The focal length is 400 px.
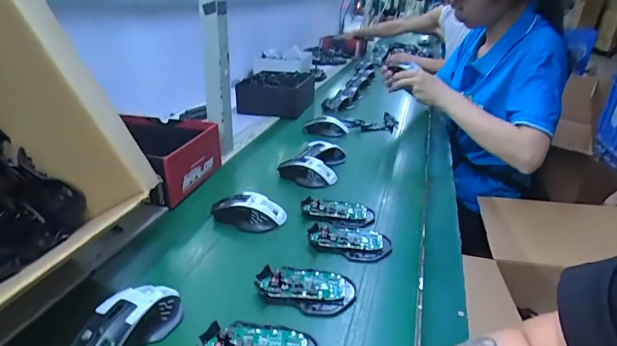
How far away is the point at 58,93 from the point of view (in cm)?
42.9

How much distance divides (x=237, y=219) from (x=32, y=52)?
0.32 m

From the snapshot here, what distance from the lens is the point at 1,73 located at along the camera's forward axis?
0.44 meters

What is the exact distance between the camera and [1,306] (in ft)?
1.03

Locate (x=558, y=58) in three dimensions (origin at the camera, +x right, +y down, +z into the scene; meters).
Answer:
(0.504, -0.232, 0.795)

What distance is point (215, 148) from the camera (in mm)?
774

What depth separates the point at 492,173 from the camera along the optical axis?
3.262ft

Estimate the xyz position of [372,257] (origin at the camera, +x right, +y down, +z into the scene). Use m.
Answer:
(0.088, 0.115, 0.541)

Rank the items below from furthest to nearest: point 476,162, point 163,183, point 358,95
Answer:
1. point 358,95
2. point 476,162
3. point 163,183

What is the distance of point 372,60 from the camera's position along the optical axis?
1874 millimetres

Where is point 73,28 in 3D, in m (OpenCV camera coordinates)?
(-0.522, -0.322, 0.878)

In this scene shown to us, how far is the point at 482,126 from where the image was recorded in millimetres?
774

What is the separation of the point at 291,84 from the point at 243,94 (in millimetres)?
177

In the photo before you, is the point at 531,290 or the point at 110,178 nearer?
the point at 110,178

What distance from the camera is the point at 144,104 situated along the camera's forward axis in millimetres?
1065

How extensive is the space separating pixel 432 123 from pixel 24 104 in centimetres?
99.7

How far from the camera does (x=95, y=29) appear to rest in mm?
886

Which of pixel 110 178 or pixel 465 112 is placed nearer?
pixel 110 178

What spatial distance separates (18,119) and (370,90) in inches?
46.80

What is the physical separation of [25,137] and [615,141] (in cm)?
244.2

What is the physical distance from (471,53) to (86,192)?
916mm

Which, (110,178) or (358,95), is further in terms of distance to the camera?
(358,95)

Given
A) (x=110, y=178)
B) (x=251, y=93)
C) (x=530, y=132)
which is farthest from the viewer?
(x=251, y=93)
